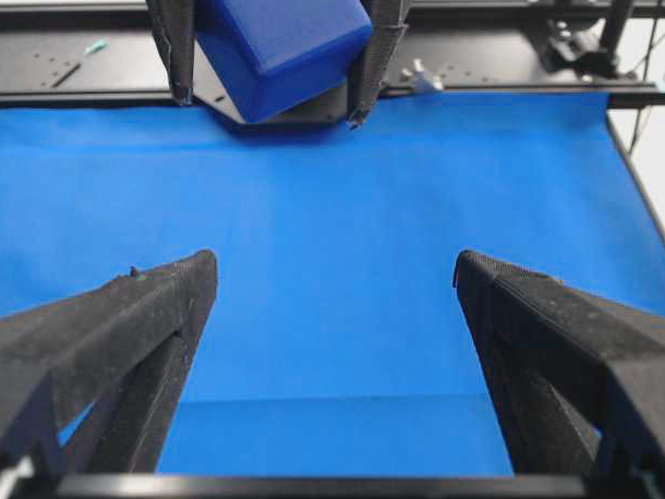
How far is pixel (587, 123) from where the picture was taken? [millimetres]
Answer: 666 millimeters
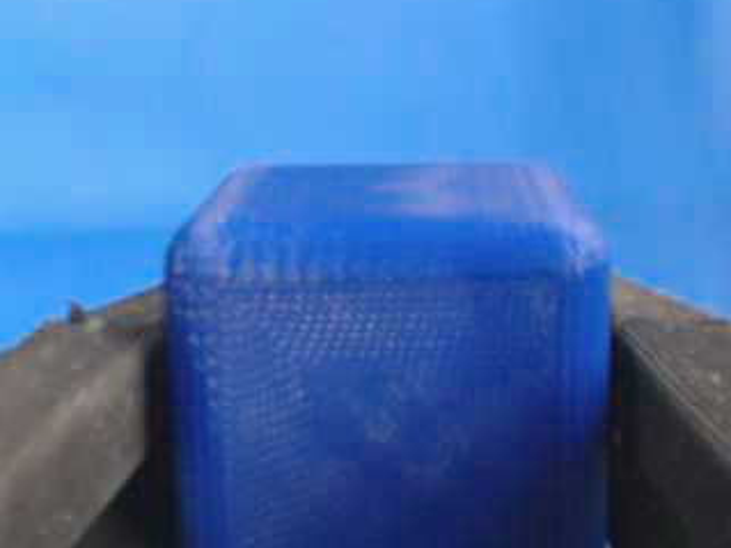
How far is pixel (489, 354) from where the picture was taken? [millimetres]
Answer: 128 millimeters
